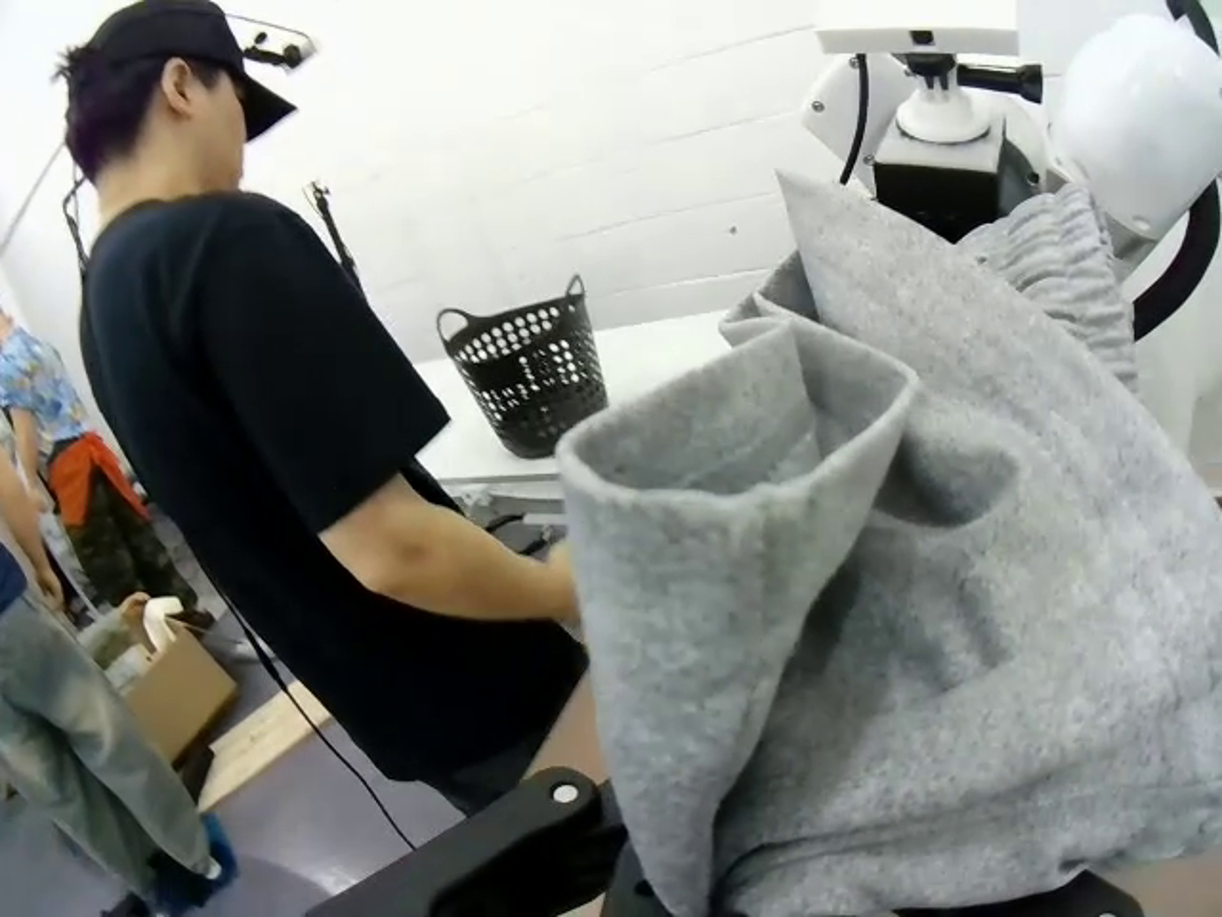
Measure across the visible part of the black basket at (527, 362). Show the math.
Real size ≈ 19.8 cm
Opposite edges: (470, 389), (596, 358)
Size in pixels = √((596 - 470)² + (389 - 358)²) = 130 px
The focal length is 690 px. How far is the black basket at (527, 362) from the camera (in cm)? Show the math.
Distance from the camera = focal length · real size / size in pixels = 690 · 19.8 / 130 = 105.1 cm
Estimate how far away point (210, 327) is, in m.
0.444
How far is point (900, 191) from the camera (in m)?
0.248
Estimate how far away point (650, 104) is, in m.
1.532
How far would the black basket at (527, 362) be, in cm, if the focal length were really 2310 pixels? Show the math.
Distance from the camera = focal length · real size / size in pixels = 2310 · 19.8 / 130 = 351.8 cm
